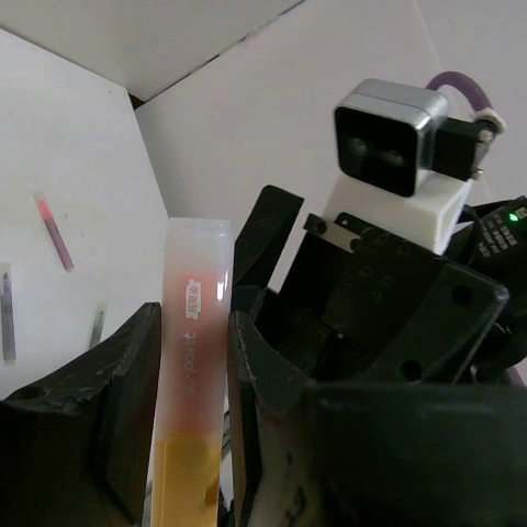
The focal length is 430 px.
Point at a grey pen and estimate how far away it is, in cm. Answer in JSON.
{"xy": [4, 268], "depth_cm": 50.6}
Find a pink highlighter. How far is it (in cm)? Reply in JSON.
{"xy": [200, 244], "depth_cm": 14.0}
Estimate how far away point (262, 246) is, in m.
0.20
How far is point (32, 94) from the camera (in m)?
0.65
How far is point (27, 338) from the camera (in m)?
0.50
